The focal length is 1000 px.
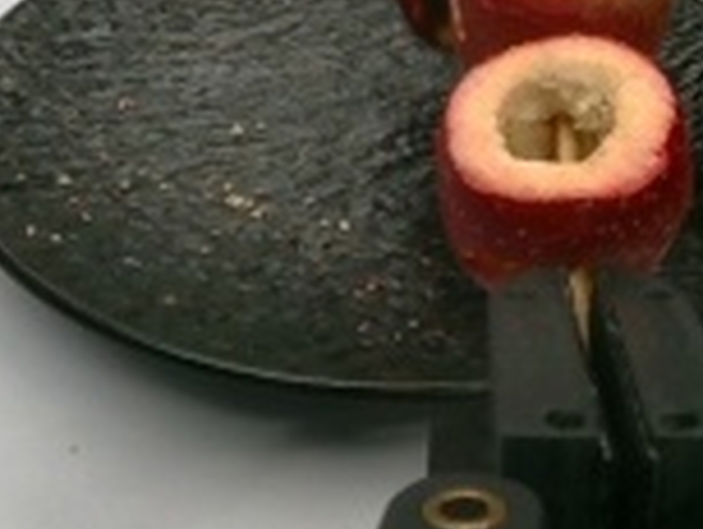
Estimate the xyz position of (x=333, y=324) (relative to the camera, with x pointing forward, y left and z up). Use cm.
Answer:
(19.6, 0.3, -1.2)

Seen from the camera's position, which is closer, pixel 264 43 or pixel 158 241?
pixel 158 241

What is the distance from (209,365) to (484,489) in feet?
0.37

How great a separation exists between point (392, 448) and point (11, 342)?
0.273 ft

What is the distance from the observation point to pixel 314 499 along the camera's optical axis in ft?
0.60

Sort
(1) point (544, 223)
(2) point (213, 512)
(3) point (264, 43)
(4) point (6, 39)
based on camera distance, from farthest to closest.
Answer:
1. (3) point (264, 43)
2. (4) point (6, 39)
3. (2) point (213, 512)
4. (1) point (544, 223)

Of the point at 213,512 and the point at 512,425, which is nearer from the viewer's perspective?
the point at 512,425

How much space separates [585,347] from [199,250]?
0.13 m

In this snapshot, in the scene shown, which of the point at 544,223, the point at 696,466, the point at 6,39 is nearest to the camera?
the point at 696,466

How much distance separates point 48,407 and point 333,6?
155 mm

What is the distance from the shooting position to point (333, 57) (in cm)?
28.4

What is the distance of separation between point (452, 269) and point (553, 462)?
0.467 ft

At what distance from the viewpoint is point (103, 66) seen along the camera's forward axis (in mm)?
269

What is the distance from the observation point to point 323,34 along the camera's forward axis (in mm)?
293

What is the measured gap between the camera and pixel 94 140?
24.4cm

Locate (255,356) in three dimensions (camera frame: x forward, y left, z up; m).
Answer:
(0.181, 0.017, -0.017)

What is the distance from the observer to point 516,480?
7.6 cm

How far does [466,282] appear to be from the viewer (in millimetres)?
212

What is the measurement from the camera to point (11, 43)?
0.26 metres

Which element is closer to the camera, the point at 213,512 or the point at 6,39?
the point at 213,512

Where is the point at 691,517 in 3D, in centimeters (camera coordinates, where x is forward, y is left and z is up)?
(7.4, -2.6, -2.0)

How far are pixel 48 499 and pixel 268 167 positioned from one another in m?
0.10

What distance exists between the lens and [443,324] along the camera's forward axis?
0.647 ft
